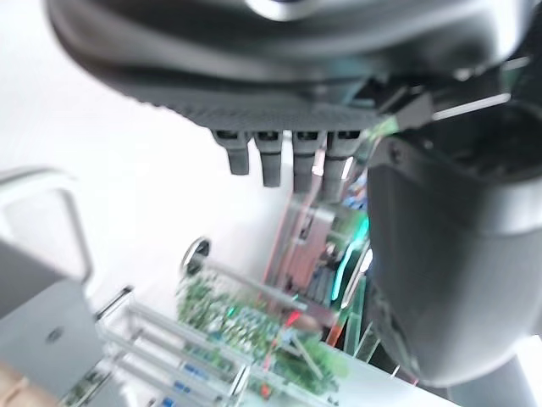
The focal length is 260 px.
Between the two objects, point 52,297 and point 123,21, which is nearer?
point 123,21

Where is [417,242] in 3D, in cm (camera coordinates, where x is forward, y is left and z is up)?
(6.3, -3.3, -0.7)

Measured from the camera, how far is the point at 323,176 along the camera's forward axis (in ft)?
0.485

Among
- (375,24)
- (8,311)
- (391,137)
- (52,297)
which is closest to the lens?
(375,24)

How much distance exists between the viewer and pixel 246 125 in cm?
7.8

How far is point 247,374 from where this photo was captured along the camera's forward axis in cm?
111.2

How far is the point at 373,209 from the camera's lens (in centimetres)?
7.6

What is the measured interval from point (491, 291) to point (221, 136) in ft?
0.335

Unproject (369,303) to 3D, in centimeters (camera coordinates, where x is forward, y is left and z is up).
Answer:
(9.6, -3.2, -3.4)

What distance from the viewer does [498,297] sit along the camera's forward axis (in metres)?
0.056

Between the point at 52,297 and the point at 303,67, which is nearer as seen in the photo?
the point at 303,67

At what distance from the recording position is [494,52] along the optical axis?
0.045 meters

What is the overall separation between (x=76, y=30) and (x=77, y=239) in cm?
99.0

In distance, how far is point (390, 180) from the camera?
0.213 feet

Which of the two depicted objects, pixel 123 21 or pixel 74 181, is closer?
pixel 123 21

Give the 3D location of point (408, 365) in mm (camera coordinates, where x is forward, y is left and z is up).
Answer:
(84, -40, -50)

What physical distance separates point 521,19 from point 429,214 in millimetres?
36

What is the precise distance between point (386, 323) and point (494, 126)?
0.066 metres

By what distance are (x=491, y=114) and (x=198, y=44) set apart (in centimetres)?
5.9

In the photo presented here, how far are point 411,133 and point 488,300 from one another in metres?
0.041

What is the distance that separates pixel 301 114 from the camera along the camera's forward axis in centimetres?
6.6

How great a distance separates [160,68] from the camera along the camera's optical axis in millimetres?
50

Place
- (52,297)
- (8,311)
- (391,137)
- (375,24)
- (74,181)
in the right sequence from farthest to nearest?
(74,181)
(52,297)
(8,311)
(391,137)
(375,24)
